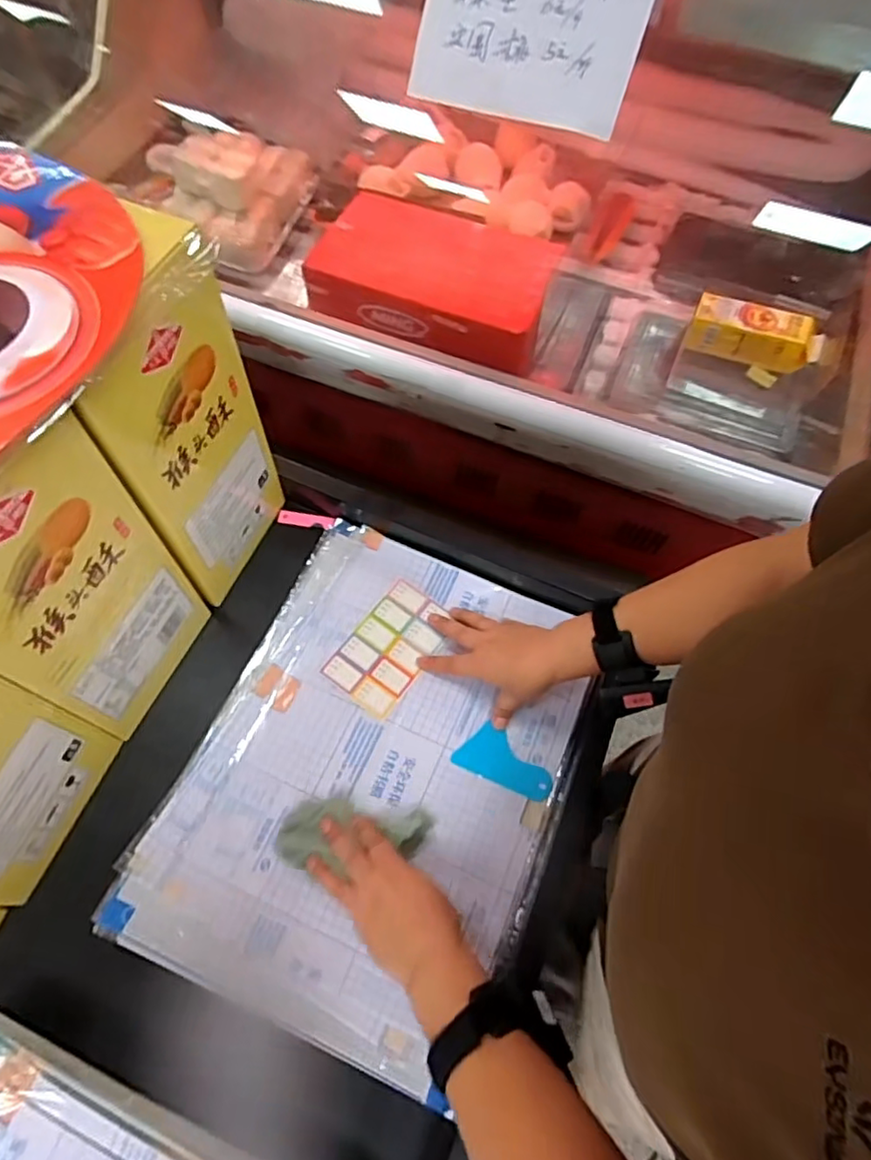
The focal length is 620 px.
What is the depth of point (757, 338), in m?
1.026
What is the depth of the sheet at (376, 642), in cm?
68.2
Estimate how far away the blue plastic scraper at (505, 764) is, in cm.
62.7
